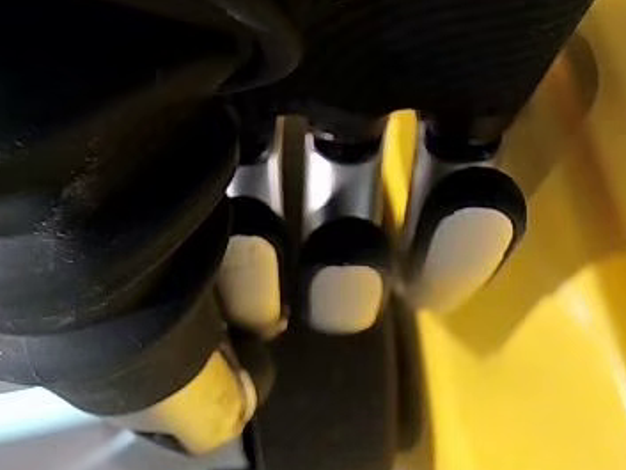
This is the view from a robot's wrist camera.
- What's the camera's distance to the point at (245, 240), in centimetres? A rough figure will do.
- 11 cm
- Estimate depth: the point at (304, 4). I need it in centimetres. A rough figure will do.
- 7 cm
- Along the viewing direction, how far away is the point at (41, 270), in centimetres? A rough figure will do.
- 6 cm
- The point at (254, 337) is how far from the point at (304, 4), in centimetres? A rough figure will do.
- 7 cm
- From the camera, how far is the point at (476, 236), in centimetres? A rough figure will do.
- 11 cm
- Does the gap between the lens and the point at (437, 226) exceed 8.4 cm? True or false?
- true
